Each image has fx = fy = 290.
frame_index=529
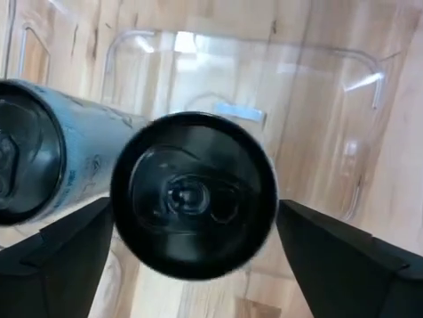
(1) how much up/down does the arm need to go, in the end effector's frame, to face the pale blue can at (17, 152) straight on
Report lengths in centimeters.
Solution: I'd say 2.3 cm up.
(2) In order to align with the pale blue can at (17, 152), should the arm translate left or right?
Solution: Left, that's it.
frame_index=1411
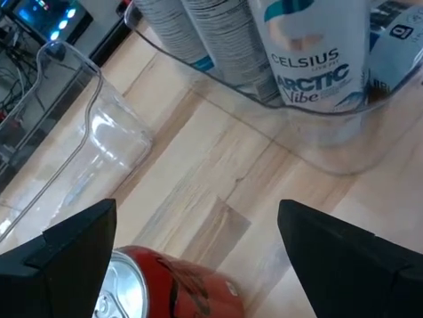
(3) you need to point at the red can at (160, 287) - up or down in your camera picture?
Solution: It's down.
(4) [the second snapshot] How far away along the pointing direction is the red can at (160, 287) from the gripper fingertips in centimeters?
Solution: The red can at (160, 287): 1.6 cm.
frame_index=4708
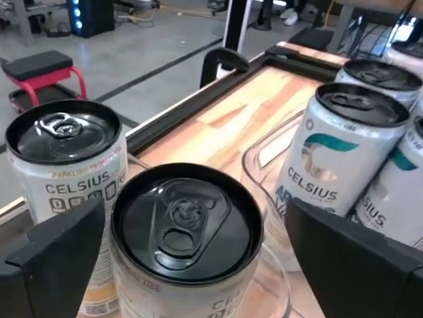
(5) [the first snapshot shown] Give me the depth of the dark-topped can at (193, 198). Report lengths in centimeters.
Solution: Estimated at 10.4 cm.
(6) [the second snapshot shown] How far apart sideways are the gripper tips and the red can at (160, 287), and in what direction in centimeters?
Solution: Best guess: 1.5 cm left.
